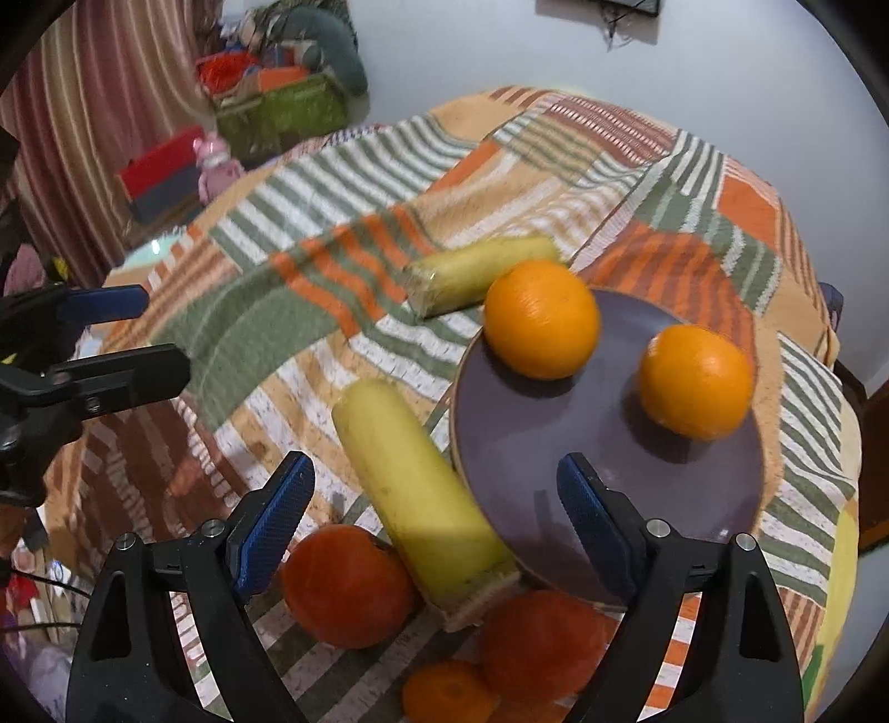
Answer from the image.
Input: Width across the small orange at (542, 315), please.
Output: 6.1 cm.
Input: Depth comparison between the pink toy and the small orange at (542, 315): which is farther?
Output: The pink toy.
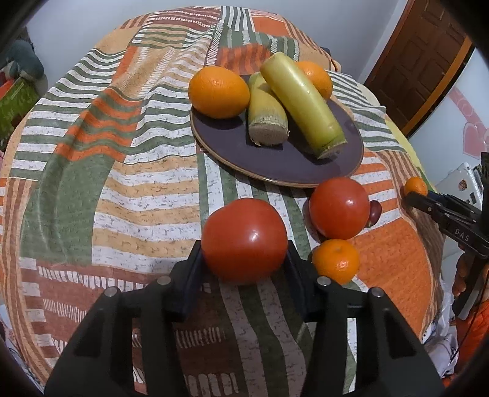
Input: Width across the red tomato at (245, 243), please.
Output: 4.6 cm.
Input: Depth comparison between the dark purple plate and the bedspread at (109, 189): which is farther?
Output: The dark purple plate.
